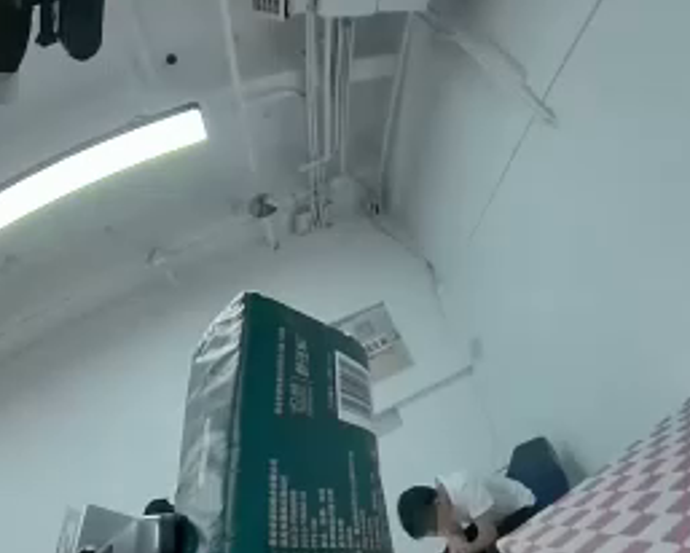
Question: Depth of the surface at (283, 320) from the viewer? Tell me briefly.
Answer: Close to 0.21 m.

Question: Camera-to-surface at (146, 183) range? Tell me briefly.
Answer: Approximately 2.69 m.

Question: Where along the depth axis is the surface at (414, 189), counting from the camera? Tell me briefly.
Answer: Depth: 2.99 m.

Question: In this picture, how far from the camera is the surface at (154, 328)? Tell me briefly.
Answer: Looks like 3.03 m.

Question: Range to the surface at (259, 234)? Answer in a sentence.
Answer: It's roughly 3.33 m from the lens.

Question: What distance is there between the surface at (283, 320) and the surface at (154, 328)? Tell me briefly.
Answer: About 3.16 m.

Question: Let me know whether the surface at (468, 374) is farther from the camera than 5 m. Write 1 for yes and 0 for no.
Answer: 0

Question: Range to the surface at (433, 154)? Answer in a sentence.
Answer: The depth is 2.58 m.

